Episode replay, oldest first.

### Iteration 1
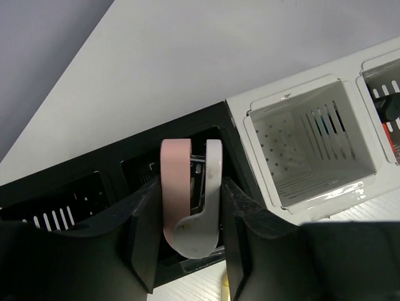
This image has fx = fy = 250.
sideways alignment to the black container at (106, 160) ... Left by 0.061 m.
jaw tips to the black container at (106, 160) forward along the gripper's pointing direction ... 0.024 m.

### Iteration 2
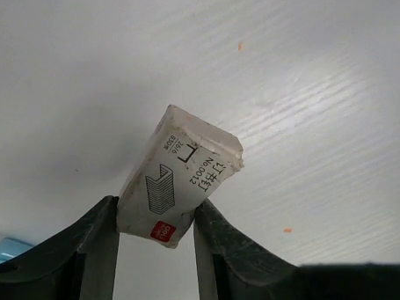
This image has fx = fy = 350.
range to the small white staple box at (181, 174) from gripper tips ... 0.031 m.

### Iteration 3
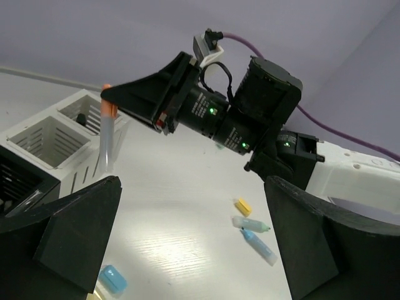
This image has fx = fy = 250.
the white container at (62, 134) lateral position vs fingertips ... Left by 0.218 m.

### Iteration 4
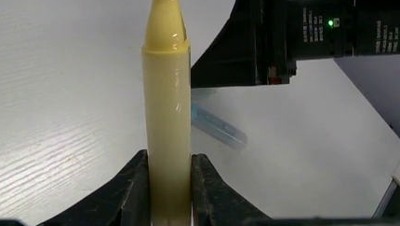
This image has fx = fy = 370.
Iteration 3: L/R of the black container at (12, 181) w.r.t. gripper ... Left.
